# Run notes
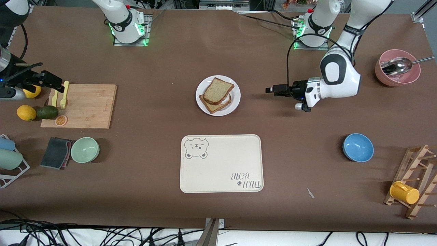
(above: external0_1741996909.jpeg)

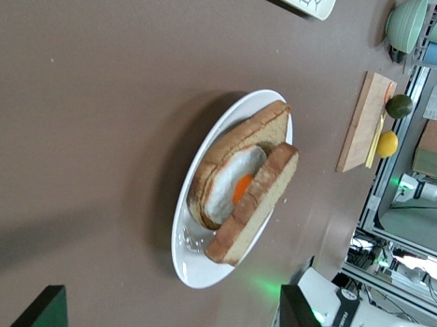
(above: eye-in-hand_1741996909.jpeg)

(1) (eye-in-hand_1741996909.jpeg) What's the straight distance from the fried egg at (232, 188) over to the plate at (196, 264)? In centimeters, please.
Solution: 8.9 cm
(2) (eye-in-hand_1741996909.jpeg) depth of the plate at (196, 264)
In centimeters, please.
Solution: 36.9 cm
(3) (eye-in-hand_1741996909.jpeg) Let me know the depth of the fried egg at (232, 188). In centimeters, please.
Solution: 34.9 cm
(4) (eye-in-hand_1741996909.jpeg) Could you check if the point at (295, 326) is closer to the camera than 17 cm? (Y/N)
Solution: Y
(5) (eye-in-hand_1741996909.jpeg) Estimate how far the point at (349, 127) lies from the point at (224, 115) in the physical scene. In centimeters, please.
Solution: 60.6 cm
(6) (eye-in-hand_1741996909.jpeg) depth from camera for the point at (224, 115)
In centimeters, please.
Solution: 30.6 cm
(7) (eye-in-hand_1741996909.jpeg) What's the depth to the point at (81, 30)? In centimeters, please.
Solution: 20.6 cm
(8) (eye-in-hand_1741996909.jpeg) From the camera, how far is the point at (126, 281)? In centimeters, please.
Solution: 32.3 cm
